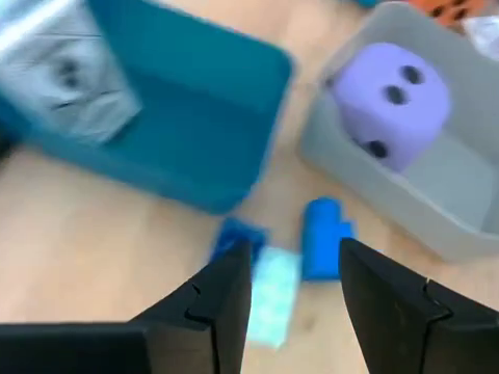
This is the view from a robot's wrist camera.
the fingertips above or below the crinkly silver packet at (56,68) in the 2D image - Below.
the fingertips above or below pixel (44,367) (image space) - Above.
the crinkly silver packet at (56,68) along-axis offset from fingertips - 4.7in.
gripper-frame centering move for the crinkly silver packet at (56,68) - 5.3in to the left / 2.2in up.
